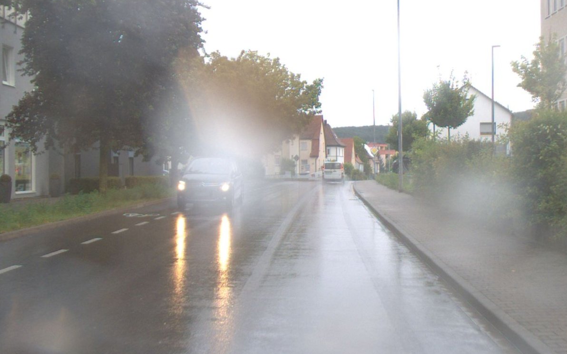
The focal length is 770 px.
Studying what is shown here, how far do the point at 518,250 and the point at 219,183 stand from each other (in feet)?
48.9

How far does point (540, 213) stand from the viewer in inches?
486

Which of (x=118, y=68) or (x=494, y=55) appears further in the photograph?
(x=494, y=55)

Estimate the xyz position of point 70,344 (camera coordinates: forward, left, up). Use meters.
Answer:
(6.52, 1.76, -1.32)

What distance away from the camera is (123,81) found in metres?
24.8

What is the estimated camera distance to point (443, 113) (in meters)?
38.9

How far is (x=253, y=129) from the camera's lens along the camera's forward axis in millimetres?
66128

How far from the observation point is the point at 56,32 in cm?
2384

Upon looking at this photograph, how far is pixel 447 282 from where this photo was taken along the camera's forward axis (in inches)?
390

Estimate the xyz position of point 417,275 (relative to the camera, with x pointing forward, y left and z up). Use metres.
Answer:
(10.29, -1.81, -1.27)

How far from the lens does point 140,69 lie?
25.4 m

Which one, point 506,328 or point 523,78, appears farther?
point 523,78

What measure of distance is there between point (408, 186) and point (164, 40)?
13602 mm

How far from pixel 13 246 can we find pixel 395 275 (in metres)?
7.03

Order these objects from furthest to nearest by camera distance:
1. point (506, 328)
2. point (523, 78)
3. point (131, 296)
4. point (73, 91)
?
point (73, 91)
point (523, 78)
point (131, 296)
point (506, 328)

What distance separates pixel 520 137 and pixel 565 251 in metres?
2.47

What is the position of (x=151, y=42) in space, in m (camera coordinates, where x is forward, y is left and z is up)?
(24.51, 4.16, 4.07)

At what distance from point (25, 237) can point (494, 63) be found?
2816cm

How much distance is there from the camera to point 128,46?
24306 mm

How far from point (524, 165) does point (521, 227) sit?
1.50 metres

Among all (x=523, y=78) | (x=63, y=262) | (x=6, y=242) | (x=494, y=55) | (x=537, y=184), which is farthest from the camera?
(x=494, y=55)

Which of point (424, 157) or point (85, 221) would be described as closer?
point (85, 221)

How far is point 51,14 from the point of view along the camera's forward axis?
2374cm
